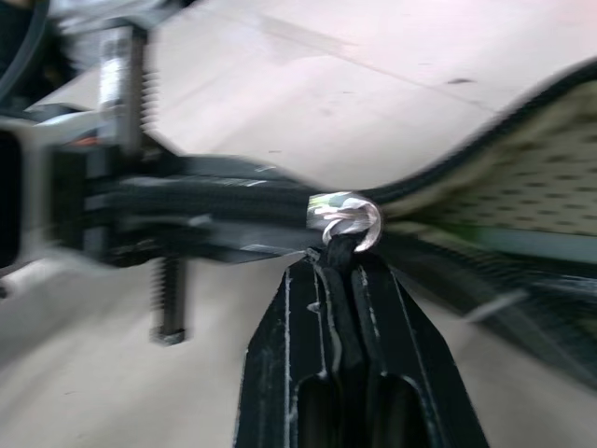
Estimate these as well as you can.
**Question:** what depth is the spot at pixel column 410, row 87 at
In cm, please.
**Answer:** 26.4

